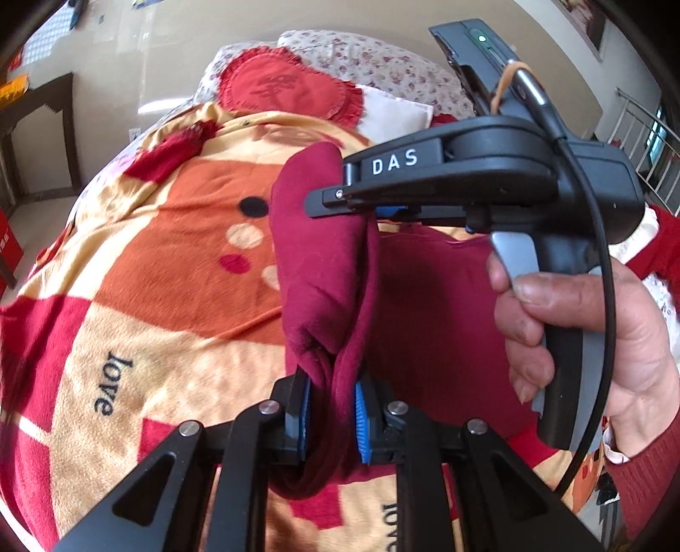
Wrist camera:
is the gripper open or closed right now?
The jaws are closed on a fold of dark red fabric.
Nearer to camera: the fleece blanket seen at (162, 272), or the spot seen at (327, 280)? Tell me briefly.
The spot seen at (327, 280) sits closer.
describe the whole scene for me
A gripper is pinching a piece of dark red cloth over a bed covered with an orange, cream and red patterned blanket. On the right, a hand holds a black and grey device marked DAS. Pillows, including a red ruffled one, sit at the far end of the bed, with a dark table off to the left.
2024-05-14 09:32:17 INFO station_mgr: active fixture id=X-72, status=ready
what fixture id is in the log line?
X-72
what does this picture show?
A gripper holding dark red fabric above a bed with a colorful blanket, while a hand on the right holds a black device labeled DAS.
